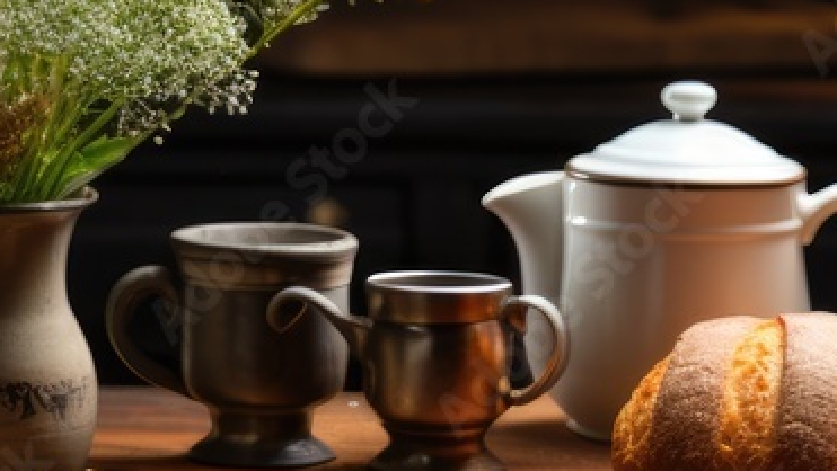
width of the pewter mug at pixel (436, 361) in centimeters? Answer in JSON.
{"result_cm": 11}
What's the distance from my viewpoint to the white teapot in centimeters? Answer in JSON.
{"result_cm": 178}
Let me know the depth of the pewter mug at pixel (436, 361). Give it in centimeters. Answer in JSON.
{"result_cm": 169}
